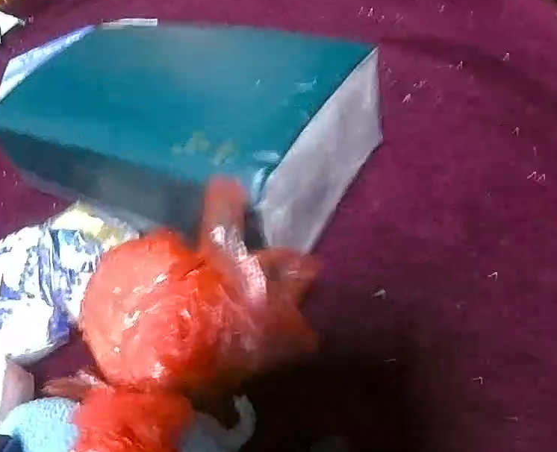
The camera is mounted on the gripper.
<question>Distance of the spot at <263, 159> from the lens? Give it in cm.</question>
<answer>11.9 centimeters</answer>
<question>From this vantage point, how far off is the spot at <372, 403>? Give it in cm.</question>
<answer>12.5 centimeters</answer>
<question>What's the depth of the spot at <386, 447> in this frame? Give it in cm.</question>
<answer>11.6 centimeters</answer>
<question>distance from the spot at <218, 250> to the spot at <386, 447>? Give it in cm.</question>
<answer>7.1 centimeters</answer>
